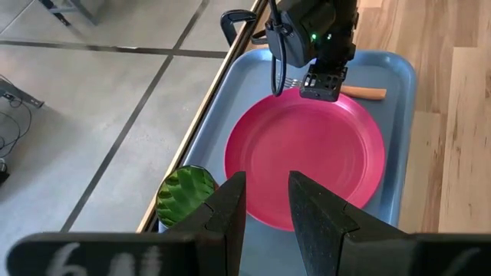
> displacement to the cup, fingertip origin, gripper axes
No need to be exact. Spell it out.
Left by ten centimetres, then down by fifteen centimetres, then forward by twenty-three centimetres
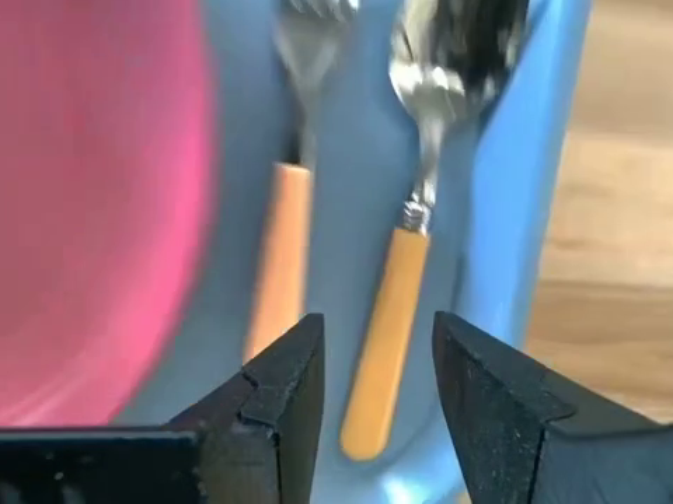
> displacement to the fork @ (283, 226), fingertip origin, gripper axes
No need to be exact. Spell it out.
Left by three centimetres, then up by one centimetre, then forward by five centimetres
